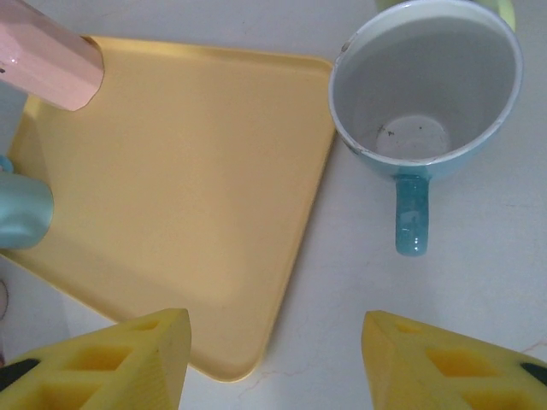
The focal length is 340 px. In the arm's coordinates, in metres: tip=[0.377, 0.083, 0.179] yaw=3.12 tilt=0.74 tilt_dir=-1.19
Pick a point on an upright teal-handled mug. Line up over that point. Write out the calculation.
Upright teal-handled mug: pixel (427, 95)
Spot straight below the gripper: (351, 293)
Error right in the image ≈ 0.059 m
Error up in the image ≈ 0.129 m
Image right, in the arm's axes = (cos(yaw), sin(yaw)) = (cos(3.12), sin(3.12)) = (-1.000, 0.022)
Image up, in the arm's axes = (-sin(yaw), cos(yaw)) = (-0.022, -1.000)
Move = error right × image right + error up × image up = 0.059 × (-1.000, 0.022) + 0.129 × (-0.022, -1.000) = (-0.062, -0.128) m
Target = tip + move = (0.377, 0.083) + (-0.062, -0.128) = (0.315, -0.045) m
Distance to move = √((-0.062)² + (-0.128)²) = 0.142 m
Already lined up (within 0.02 m)? 0.142 ≥ 0.02, so no
